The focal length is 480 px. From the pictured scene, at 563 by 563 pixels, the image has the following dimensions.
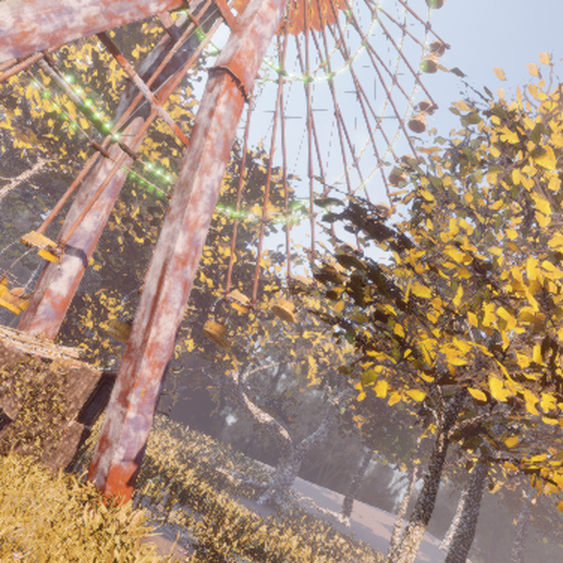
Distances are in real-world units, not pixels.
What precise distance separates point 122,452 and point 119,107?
15.1 m

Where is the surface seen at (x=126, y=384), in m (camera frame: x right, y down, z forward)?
(-5.22, 3.34, 17.19)

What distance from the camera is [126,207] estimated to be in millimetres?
51225

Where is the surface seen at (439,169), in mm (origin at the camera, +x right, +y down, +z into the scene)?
(5604, -4000, 16295)

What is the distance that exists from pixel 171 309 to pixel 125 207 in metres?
36.2

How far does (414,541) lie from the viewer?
46.0 feet

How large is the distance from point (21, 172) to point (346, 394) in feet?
156

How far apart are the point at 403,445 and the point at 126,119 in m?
40.9

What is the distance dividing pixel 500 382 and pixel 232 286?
1416 inches

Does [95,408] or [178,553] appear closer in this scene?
[178,553]

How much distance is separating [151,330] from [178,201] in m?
4.77

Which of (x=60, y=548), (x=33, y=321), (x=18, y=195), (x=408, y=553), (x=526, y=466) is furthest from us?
(x=18, y=195)

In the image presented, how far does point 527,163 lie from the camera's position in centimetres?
1487

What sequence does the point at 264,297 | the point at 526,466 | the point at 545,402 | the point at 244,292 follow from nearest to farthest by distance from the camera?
the point at 545,402 → the point at 526,466 → the point at 244,292 → the point at 264,297

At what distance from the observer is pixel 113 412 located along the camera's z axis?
17.3m

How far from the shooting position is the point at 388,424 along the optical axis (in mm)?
47971

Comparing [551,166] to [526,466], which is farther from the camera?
[526,466]

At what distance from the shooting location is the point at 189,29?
2151cm

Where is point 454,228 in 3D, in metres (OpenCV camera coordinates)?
(4.33, -1.37, 11.65)

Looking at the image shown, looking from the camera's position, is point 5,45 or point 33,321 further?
point 33,321

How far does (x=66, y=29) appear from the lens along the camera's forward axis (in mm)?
13033

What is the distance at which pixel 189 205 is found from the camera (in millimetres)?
17675

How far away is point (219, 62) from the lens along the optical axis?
18.9 meters
